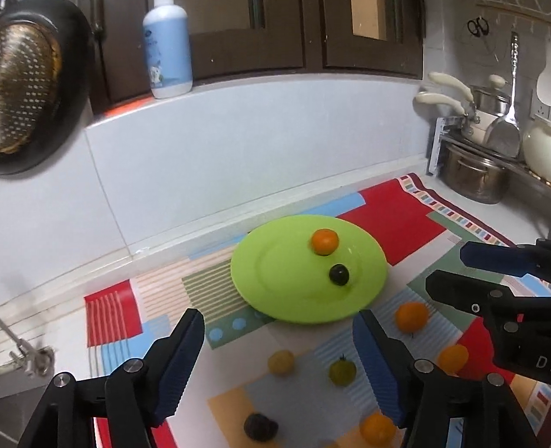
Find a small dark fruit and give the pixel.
(x=339, y=275)
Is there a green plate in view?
Yes
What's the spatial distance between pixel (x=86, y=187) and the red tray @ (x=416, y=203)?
I can't find the red tray in this picture.
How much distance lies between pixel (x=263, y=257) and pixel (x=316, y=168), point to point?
Approximately 19.1 cm
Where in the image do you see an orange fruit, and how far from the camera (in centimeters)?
(x=324, y=241), 37.6 cm
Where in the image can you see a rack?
(x=435, y=147)
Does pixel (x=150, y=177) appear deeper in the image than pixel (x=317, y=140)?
No
